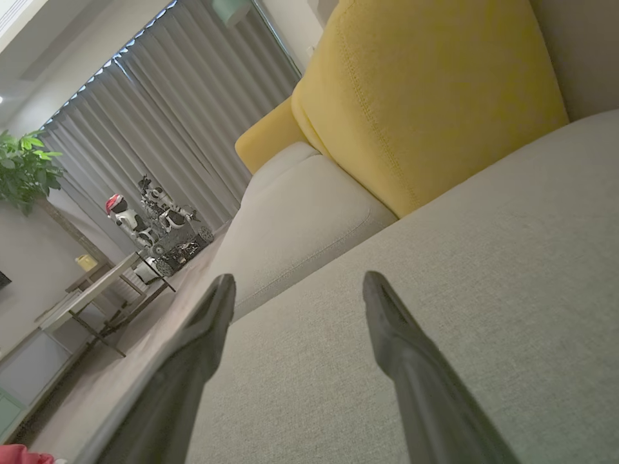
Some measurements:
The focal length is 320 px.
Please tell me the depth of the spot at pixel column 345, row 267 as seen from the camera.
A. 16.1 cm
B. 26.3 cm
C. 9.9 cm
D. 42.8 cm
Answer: D.
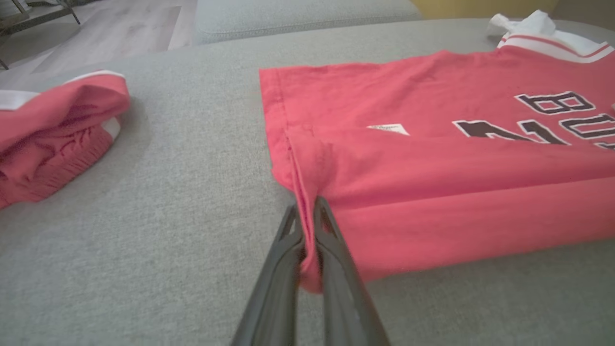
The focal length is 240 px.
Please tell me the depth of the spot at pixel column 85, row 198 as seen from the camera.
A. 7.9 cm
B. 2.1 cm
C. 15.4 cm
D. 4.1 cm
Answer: C.
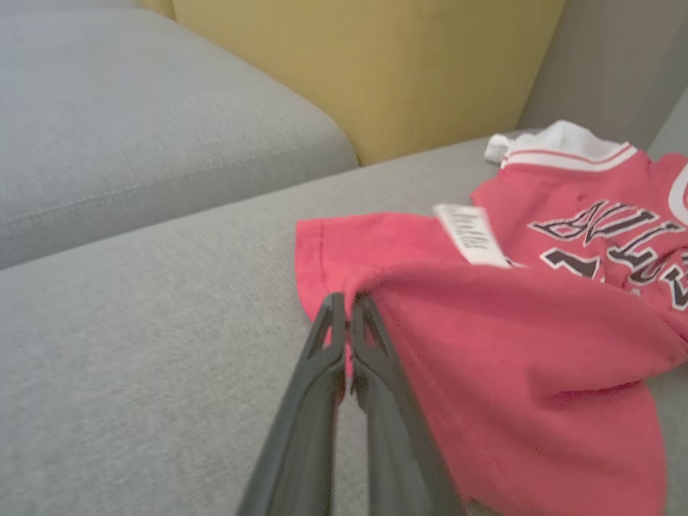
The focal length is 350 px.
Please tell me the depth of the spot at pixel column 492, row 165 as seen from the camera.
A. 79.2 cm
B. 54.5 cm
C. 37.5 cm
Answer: C.
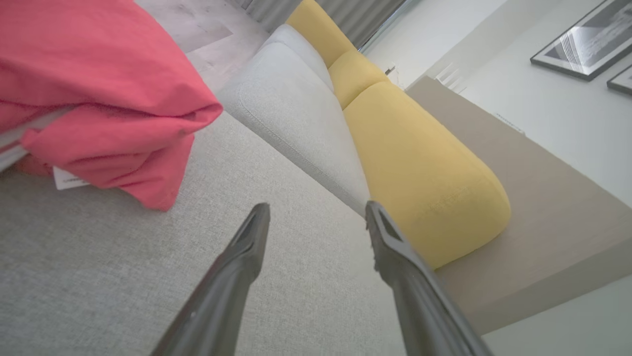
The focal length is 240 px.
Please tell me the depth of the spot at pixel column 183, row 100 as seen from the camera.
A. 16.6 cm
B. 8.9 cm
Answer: A.
